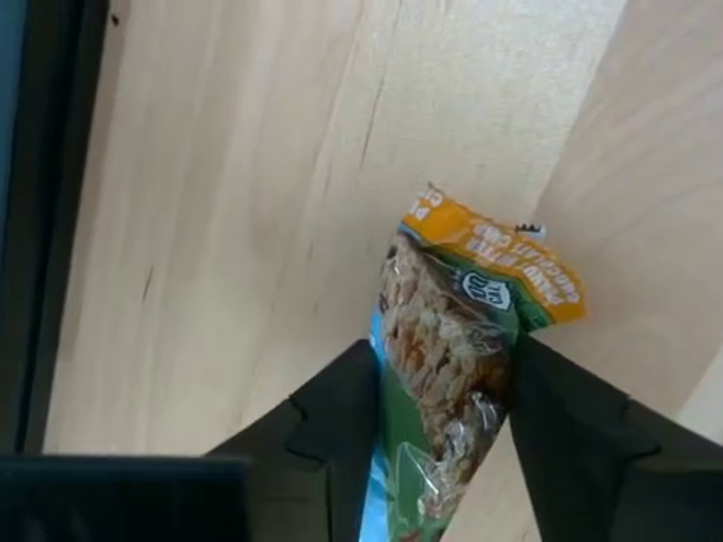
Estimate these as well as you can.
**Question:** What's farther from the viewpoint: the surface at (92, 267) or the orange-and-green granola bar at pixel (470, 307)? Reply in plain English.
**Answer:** Out of the surface at (92, 267) and the orange-and-green granola bar at pixel (470, 307), the one further from the camera is the surface at (92, 267).

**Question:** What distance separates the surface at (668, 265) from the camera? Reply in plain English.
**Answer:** The range from the camera to the surface at (668, 265) is 9.1 cm.

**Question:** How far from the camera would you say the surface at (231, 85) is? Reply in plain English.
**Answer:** The surface at (231, 85) appears at a camera distance of 9.5 cm.

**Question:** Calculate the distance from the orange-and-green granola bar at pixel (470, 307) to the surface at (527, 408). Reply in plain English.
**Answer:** A string stretched from the orange-and-green granola bar at pixel (470, 307) to the surface at (527, 408) would measure 2.0 cm.

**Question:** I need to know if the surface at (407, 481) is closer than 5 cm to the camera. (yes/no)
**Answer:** no

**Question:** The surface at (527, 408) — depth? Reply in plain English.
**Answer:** From the look of it, the surface at (527, 408) is 8.4 cm from the camera.

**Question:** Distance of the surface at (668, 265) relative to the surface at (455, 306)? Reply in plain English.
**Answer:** Taking depth into account, the surface at (455, 306) and the surface at (668, 265) are 4.2 cm apart.

